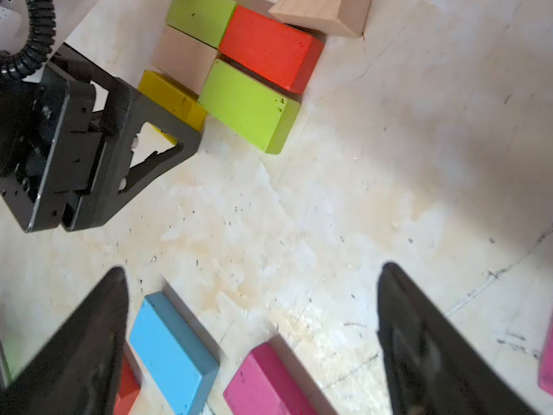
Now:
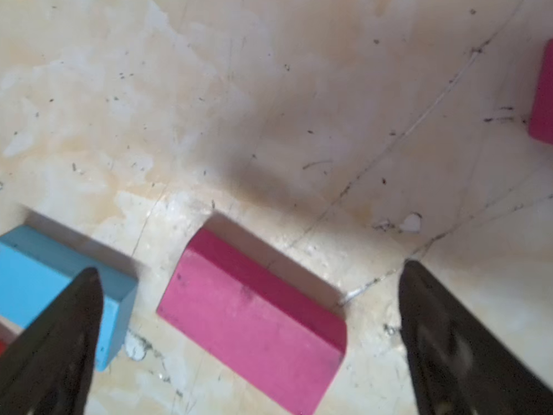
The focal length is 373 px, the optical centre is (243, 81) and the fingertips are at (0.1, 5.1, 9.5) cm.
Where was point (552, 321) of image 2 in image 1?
out of view
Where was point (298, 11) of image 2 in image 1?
[355, 199]
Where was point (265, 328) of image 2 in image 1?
out of view
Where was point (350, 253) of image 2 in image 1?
[372, 414]
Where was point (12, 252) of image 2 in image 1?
[150, 309]
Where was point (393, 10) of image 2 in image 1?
[425, 220]
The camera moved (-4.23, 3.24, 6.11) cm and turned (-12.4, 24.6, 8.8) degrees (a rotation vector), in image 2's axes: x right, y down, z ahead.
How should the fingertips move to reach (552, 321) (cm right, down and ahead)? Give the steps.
Same point in image 1: out of view, so can't triangulate
Estimated depth: about 11.6 cm
Right of the camera: about 9.6 cm
Down from the camera: about 7.0 cm
Offset = (right, down, depth) - fingertips = (9.6, 7.0, 11.6) - (0.1, 5.1, 9.5) = (9.5, 1.9, 2.1) cm
Between the fingers? no
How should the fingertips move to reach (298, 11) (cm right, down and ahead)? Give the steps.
Same point in image 1: (355, 199)
Lens distortion: small
Without the rotation = (355, 199) rotated by (12.4, -24.6, -8.8) degrees = (200, 106)
Shift in x = 200 - 298 = -98 px
Pixels from centre = 200 - 243 = -43 px
Depth = (focal length * move right - pixels from centre * move ahead) / shift = (373 * (-4.23) - (-43) * 6.11) / (-98) = (-1577.79 - (-262.73)) / (-98) = -1315.06 / (-98) = 13.4 cm
Right of the camera: about 2.0 cm
Down from the camera: about -2.3 cm
Offset = (right, down, depth) - fingertips = (2.0, -2.3, 13.4) - (0.1, 5.1, 9.5) = (1.9, -7.4, 3.9) cm
Between the fingers? no
